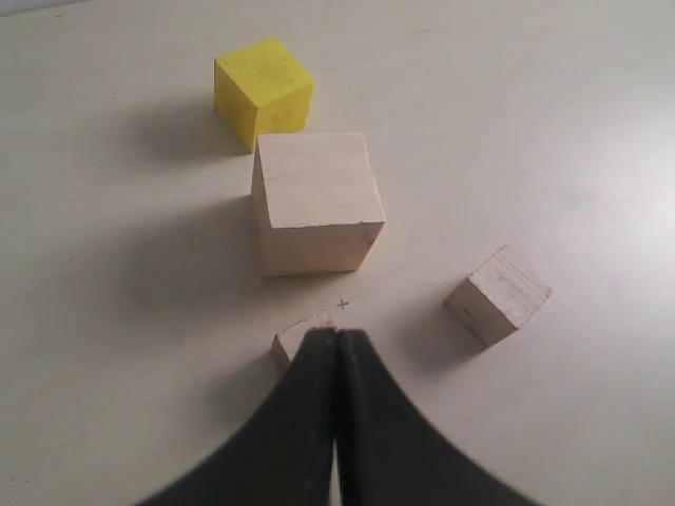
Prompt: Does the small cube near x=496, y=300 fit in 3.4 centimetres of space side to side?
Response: no

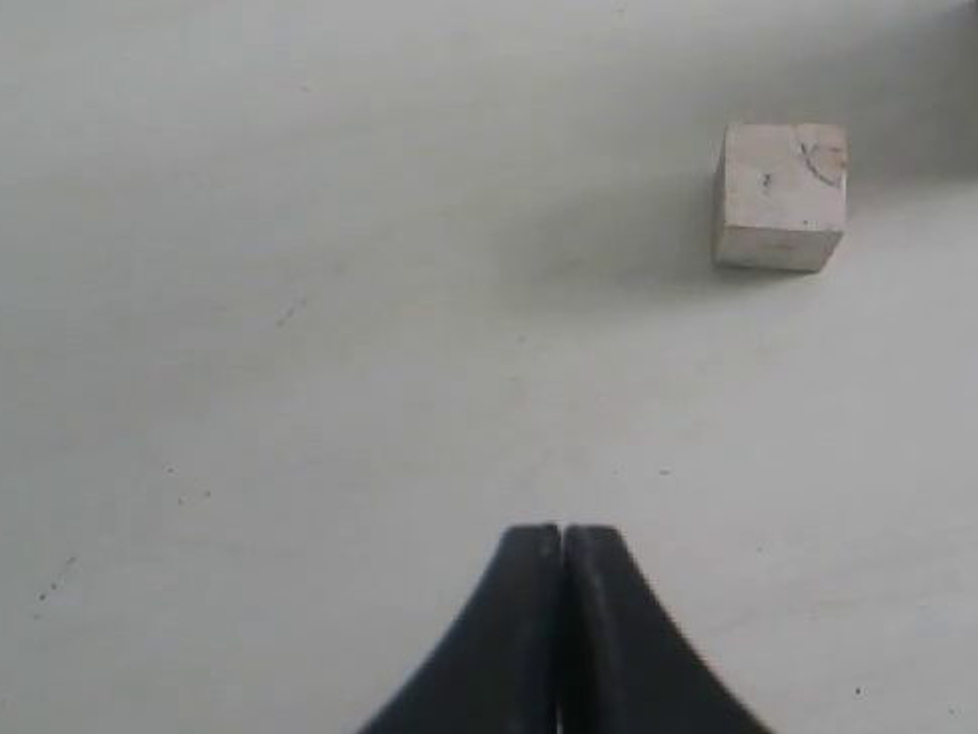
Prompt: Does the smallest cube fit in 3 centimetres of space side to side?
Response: no

